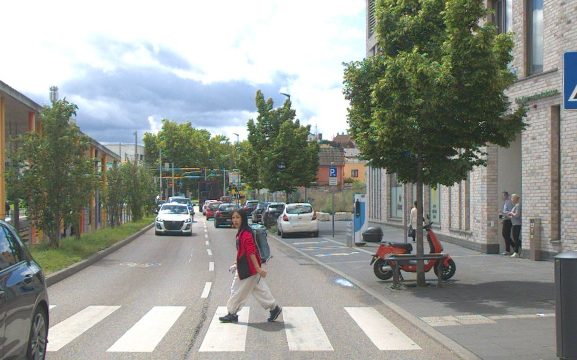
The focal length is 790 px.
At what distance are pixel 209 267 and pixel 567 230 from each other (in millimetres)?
9081

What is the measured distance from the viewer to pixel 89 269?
756 inches

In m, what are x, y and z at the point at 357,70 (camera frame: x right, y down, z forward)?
(1.33, -2.03, 15.39)

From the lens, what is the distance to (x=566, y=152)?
19.0 meters

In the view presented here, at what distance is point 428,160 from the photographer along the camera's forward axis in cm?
1518

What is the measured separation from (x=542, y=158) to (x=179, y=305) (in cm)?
1134

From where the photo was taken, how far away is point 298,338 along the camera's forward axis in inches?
375

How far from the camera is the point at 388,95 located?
13396 mm

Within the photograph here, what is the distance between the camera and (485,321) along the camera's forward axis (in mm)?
10448

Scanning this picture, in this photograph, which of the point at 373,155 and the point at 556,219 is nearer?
the point at 373,155

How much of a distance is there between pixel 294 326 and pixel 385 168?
571cm

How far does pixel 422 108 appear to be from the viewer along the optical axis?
15190 mm

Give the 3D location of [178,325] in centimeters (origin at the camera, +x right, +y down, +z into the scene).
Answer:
(-145, 184, 1051)

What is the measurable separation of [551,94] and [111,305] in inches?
484

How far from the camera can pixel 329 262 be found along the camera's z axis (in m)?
21.9

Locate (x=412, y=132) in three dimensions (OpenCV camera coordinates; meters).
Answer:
(2.26, -0.83, 14.30)

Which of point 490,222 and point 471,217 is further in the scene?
point 471,217

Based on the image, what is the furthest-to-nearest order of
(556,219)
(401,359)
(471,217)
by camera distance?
1. (471,217)
2. (556,219)
3. (401,359)

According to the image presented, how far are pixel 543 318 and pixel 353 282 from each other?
644 centimetres

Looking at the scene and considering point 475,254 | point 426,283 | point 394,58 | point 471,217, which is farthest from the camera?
point 471,217

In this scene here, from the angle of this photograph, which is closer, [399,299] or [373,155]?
[399,299]

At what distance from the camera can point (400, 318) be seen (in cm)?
1131

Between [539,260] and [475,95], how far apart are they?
277 inches
